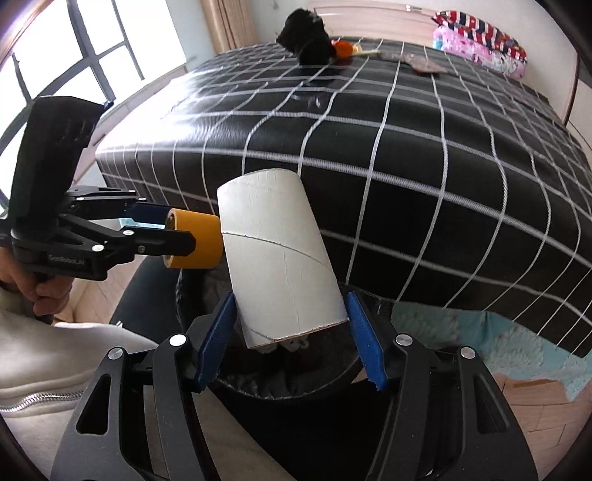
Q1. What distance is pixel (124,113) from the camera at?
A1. ~98 cm

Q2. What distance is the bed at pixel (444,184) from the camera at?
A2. ~12 cm

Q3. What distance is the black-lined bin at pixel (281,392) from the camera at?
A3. ~19 cm

